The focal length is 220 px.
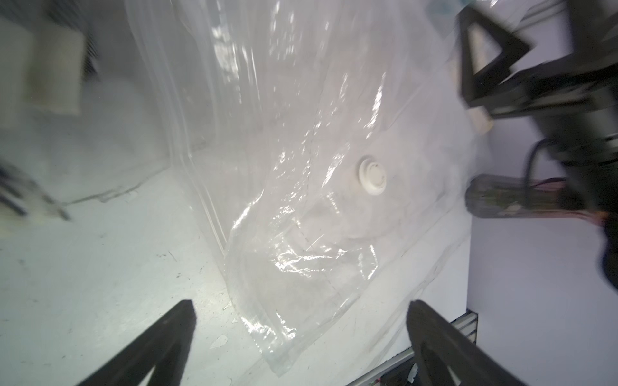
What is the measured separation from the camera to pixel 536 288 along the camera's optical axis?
51.7 cm

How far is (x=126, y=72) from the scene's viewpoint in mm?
187

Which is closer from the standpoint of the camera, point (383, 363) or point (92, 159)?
point (92, 159)

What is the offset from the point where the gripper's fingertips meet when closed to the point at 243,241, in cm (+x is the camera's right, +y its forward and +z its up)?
(-7.1, 14.9, -0.4)

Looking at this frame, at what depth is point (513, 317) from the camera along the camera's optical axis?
0.548 m

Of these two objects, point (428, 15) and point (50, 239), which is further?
point (428, 15)

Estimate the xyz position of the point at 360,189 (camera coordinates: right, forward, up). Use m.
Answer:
(0.087, 0.342, 0.001)

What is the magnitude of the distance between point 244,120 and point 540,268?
0.726m

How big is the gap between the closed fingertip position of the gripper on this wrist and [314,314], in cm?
23.4

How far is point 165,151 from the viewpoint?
0.204m

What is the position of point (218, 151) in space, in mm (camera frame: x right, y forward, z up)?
(-92, 229, 38)

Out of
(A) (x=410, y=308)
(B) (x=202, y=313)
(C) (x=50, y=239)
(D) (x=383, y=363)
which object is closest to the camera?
(A) (x=410, y=308)

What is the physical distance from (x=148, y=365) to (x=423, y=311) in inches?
3.88

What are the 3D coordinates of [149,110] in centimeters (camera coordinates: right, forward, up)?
(-14.2, 19.7, 6.8)

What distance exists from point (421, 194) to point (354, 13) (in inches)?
12.68

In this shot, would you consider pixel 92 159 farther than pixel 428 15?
No

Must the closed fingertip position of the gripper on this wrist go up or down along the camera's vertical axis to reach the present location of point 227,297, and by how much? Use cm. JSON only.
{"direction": "down", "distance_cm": 6.0}

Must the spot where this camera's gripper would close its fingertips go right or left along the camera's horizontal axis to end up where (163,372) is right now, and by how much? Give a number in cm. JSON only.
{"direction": "left", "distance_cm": 5.0}

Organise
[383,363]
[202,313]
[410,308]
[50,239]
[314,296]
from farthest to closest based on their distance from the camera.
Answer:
[383,363], [314,296], [202,313], [50,239], [410,308]

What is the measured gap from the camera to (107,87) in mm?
181

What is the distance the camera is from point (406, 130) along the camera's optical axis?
0.403 meters

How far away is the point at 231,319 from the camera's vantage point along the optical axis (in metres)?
0.240

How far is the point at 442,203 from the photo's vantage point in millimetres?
483

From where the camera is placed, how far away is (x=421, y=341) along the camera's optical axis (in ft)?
0.292

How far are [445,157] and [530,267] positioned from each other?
340 mm

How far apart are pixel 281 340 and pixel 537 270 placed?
2.074ft

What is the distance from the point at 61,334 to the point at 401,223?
0.440 metres
